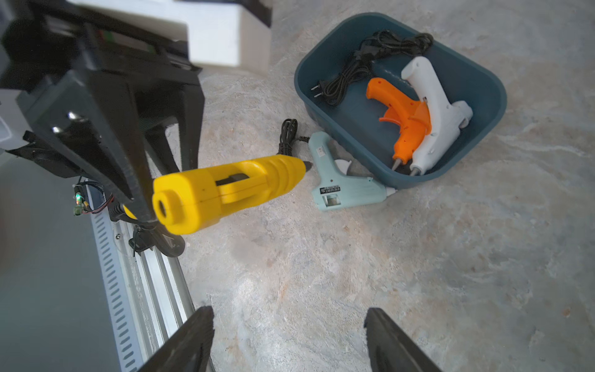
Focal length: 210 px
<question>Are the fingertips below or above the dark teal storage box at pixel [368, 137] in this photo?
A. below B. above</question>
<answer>A</answer>
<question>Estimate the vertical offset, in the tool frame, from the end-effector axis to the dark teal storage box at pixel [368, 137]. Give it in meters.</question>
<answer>Up 0.019 meters</answer>
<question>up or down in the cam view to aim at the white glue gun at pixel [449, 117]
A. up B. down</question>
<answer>A</answer>
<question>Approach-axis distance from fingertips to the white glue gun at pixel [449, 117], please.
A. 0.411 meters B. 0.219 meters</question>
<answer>B</answer>
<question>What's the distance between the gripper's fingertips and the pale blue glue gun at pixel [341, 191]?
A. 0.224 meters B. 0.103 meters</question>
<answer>A</answer>
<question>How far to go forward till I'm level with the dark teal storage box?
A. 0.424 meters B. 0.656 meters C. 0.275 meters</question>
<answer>C</answer>
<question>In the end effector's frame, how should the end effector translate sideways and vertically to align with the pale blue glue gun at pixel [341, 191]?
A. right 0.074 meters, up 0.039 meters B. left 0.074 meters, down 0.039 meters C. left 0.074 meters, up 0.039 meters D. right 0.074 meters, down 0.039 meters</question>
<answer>D</answer>
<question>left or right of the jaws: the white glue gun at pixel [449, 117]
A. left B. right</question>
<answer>B</answer>
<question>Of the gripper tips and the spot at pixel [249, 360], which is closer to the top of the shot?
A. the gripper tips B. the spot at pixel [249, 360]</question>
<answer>A</answer>
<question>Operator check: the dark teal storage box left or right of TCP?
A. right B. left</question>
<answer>A</answer>
